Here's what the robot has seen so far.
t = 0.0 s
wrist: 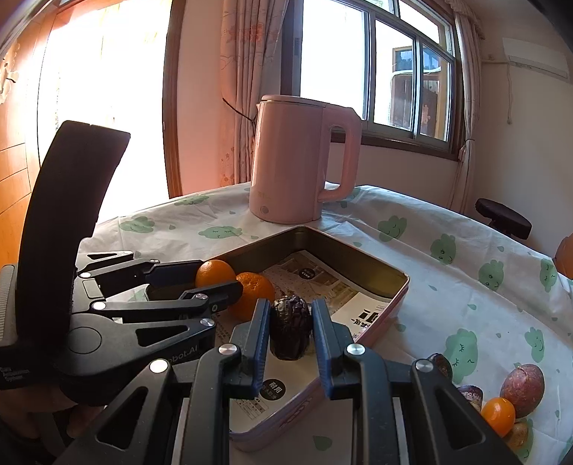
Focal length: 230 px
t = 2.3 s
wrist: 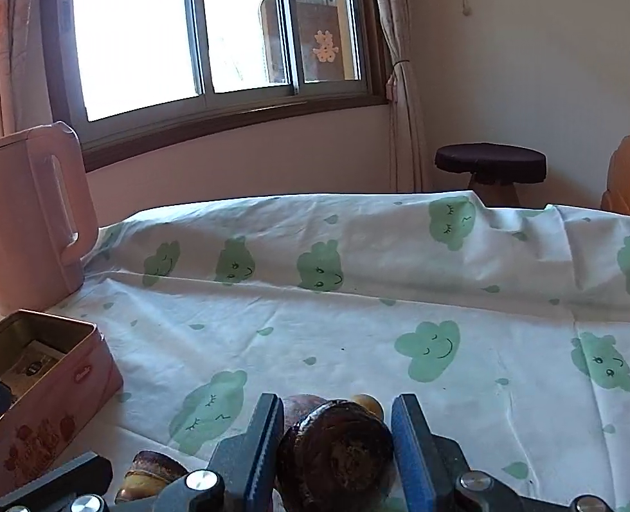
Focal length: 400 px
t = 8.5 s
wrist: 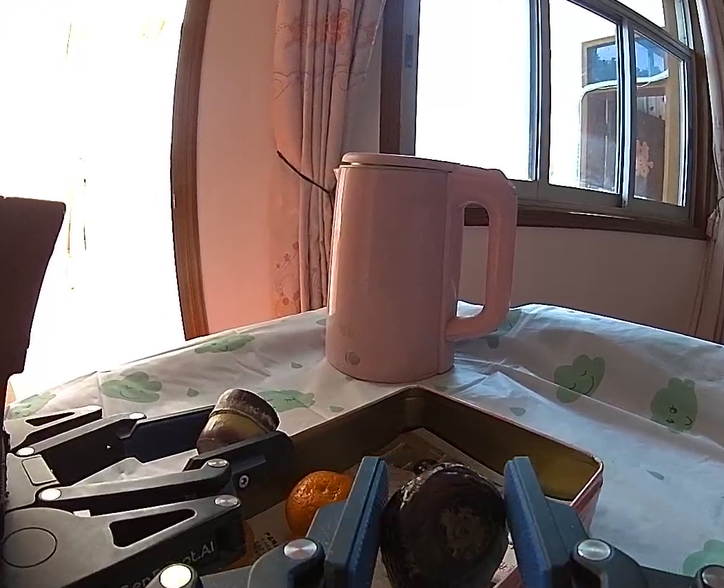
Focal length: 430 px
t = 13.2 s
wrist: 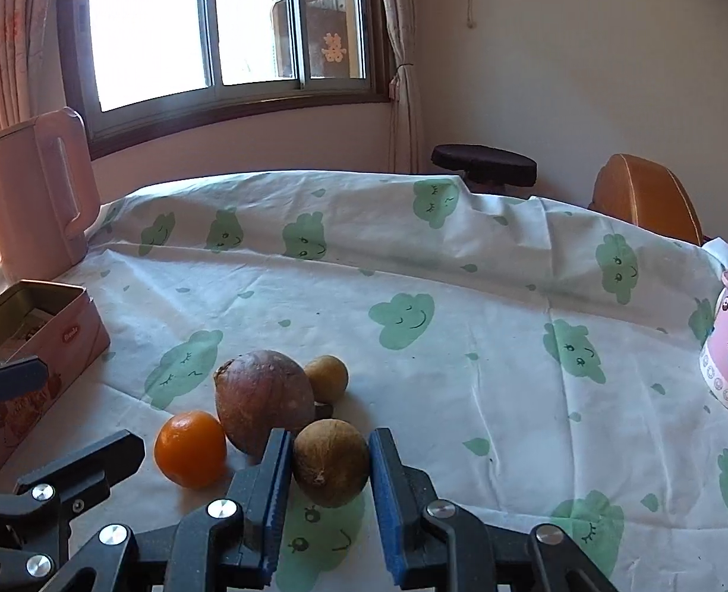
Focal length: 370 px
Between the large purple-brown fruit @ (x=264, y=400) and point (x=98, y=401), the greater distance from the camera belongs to point (x=98, y=401).
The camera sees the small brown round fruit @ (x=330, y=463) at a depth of 10.1 cm.
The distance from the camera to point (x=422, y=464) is 15.5 cm.
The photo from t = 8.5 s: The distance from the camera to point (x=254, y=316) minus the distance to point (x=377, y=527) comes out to 101.2 cm.
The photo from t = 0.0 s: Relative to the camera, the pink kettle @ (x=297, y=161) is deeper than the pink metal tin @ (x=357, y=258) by 11.9 cm.
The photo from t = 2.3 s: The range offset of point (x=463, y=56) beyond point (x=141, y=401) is 185.7 cm.
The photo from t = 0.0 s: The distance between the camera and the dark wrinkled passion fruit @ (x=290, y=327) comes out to 10.7 cm.
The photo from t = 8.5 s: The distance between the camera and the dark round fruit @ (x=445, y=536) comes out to 9.1 cm.
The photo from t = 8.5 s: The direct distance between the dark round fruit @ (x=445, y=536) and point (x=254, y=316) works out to 105.6 cm.
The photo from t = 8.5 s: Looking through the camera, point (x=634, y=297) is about 157.9 cm away.
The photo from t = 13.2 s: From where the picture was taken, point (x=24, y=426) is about 14.7 cm away.
